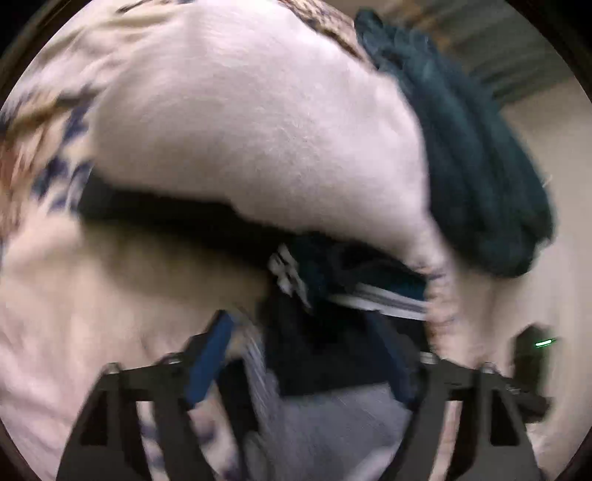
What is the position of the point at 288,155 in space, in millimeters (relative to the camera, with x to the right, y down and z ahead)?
(-4, -52, 118)

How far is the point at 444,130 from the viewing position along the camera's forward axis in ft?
1.102

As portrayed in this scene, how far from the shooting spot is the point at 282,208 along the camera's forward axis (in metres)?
0.139

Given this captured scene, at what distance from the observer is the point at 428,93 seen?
347 millimetres

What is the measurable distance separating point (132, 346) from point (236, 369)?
80 millimetres

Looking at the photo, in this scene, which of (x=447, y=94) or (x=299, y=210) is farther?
(x=447, y=94)

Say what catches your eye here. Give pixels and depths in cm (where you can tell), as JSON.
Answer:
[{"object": "white fluffy cushion", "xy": [259, 130], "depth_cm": 10.5}, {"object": "black cloth", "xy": [167, 218]}]

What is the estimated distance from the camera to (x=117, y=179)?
91mm

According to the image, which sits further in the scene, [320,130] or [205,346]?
[320,130]

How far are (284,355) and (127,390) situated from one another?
131 millimetres

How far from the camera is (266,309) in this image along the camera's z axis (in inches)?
6.98

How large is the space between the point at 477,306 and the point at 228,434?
2.409 feet

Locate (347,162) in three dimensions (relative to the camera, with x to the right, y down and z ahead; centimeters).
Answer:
(3.4, -5.6, 13.6)

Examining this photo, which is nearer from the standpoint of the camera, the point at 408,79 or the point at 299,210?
the point at 299,210

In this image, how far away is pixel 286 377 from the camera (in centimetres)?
16.3

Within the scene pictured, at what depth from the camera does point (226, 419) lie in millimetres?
133

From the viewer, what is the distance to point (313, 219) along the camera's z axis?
151mm

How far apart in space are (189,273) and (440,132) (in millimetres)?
478
